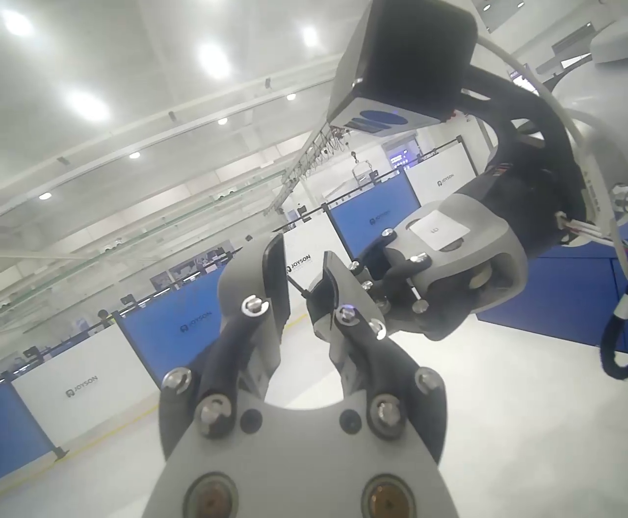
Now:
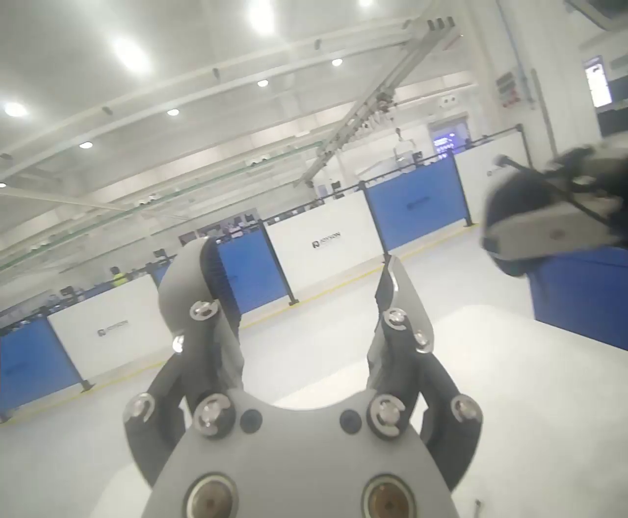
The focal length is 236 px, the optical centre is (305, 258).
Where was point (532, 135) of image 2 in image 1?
[471, 144]
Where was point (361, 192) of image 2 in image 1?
[325, 213]
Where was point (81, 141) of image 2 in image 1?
[40, 192]
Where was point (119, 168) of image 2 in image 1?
[82, 216]
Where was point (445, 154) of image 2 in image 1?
[398, 169]
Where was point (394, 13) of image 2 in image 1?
[336, 50]
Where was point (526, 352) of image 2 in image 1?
[465, 351]
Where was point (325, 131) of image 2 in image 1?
[287, 160]
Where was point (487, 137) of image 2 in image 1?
[435, 150]
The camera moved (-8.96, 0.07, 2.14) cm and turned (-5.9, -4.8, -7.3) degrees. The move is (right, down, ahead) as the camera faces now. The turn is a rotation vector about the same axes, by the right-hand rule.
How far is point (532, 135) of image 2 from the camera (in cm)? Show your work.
Match in image 1: (471, 144)
Lens distortion: too large to triangulate
Estimated depth ≈ 318.6 cm
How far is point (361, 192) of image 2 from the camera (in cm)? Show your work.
Match in image 1: (325, 213)
Lens distortion: small
With the camera's turn undone = (325, 213) rotated by (5.9, 4.8, 7.3) degrees = (353, 191)
Disparity in x = 353 - 361 = -8 px, too small to triangulate
Estimated depth ≈ 308.8 cm
